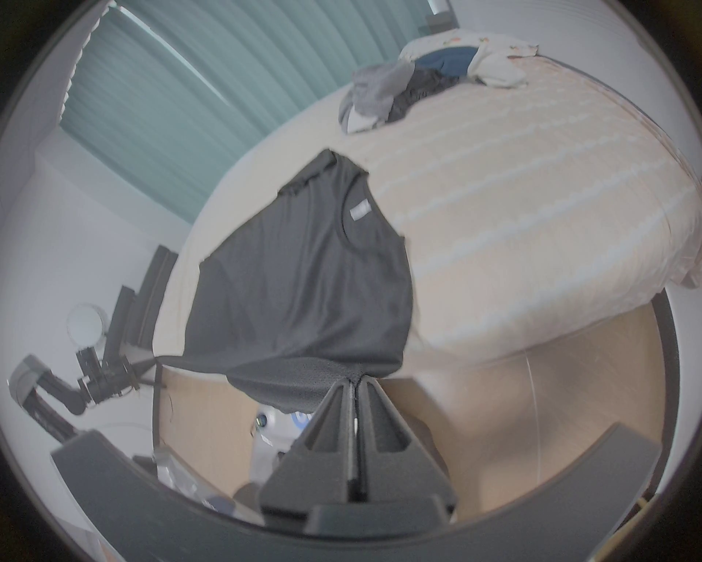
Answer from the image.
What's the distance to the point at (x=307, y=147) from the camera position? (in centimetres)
52.6 cm
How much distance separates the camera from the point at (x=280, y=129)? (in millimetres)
982 mm
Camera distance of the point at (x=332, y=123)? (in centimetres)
53.3 cm
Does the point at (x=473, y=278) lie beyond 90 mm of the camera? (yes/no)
yes
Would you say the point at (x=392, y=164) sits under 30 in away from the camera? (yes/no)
yes
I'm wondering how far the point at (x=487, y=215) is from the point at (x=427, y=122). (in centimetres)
28.2 cm
